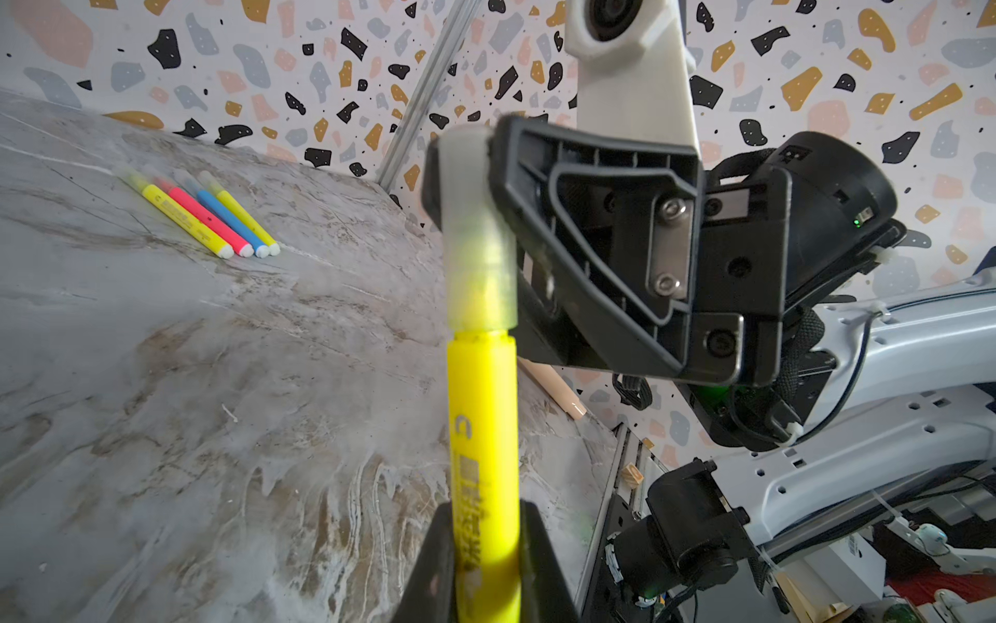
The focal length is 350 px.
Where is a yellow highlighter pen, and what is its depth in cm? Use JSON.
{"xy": [489, 552], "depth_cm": 6.8}
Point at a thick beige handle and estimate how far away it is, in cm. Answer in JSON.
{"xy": [565, 392], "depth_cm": 57.2}
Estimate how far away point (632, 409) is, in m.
0.68
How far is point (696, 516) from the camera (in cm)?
33.0
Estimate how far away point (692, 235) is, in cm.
10.7
